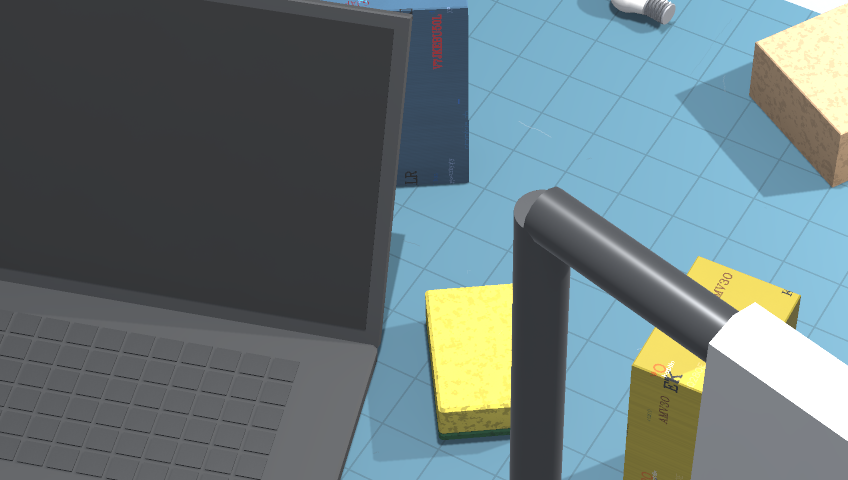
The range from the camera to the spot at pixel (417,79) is 1.60 m.
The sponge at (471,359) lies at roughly 1.55 m from the camera.
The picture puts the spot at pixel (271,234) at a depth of 1.57 m.
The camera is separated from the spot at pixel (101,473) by 1.52 m.
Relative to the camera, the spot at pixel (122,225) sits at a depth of 1.59 m.
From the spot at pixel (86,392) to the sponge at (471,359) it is 0.24 m.
